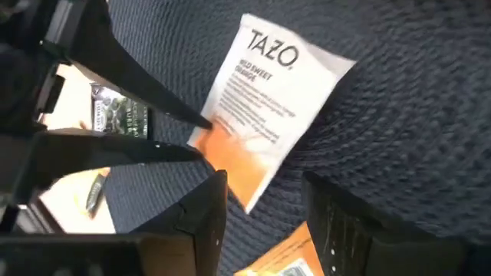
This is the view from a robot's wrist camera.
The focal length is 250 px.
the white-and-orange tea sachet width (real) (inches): 3.3
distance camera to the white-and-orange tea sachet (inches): 4.9
